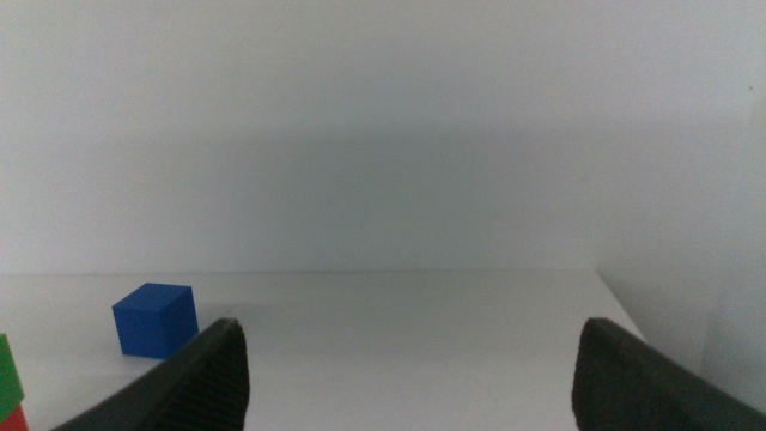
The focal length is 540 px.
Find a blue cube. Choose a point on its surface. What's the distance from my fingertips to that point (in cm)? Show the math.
Where the fingertips would meet: pixel (408, 364), depth ≈ 11.9 cm
Blue cube: pixel (157, 320), depth ≈ 48.3 cm
Forward = object depth - fingertip depth = 48.3 - 11.9 = 36.4 cm
Right of the fingertips ≈ -20.1 cm
Down from the fingertips ≈ 5.9 cm
Distance = sqrt(forward^2 + right^2 + down^2) = sqrt(36.4^2 + (-20.1)^2 + 5.9^2) = 42.0 cm
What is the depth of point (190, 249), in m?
0.677
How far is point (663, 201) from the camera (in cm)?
62.3
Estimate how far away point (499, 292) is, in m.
0.611
